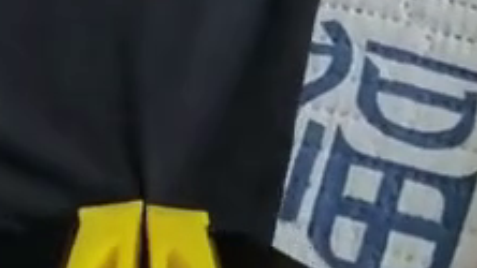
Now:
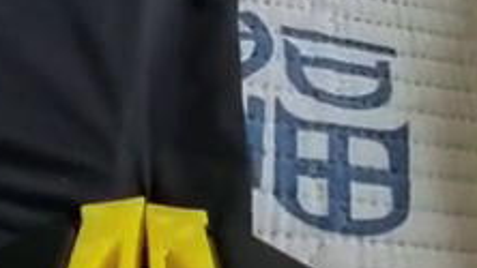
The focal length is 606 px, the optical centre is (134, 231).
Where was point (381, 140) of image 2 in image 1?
[442, 187]
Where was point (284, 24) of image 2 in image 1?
[371, 38]
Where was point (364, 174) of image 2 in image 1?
[409, 223]
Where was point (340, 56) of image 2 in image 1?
[424, 82]
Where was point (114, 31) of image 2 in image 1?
[174, 48]
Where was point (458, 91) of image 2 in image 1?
out of view
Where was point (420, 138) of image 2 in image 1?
out of view
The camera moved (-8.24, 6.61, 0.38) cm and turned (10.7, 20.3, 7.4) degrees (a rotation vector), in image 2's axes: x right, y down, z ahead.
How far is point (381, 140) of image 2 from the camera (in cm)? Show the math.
Match in image 1: (442, 187)
Lens distortion: too large to triangulate
Depth by eye: about 29.1 cm
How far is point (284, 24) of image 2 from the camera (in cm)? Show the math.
Match in image 1: (371, 38)
Lens distortion: too large to triangulate
Depth by eye: about 31.8 cm
